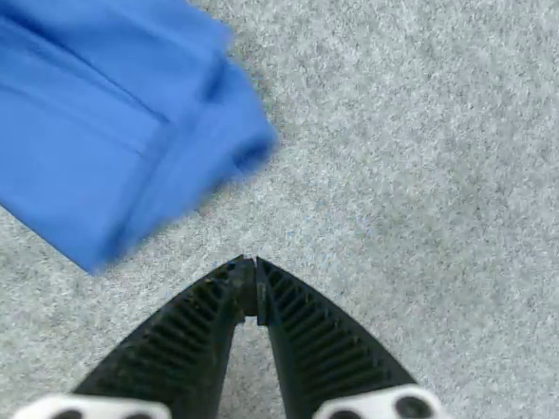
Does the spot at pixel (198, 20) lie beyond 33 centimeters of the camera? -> no
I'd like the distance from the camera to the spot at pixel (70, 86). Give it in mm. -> 203
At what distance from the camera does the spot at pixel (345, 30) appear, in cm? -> 21.9
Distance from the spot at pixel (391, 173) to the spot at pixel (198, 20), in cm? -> 12.9
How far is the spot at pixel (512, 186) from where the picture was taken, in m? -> 0.260
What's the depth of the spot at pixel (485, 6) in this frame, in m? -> 0.227
